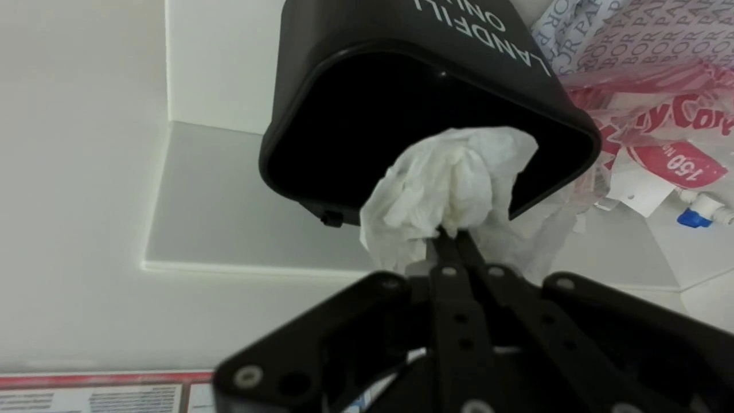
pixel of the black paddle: can't see any black paddle
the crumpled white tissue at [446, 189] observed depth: 15.7 cm
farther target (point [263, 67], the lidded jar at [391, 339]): not in view
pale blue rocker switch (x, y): no pale blue rocker switch in this image
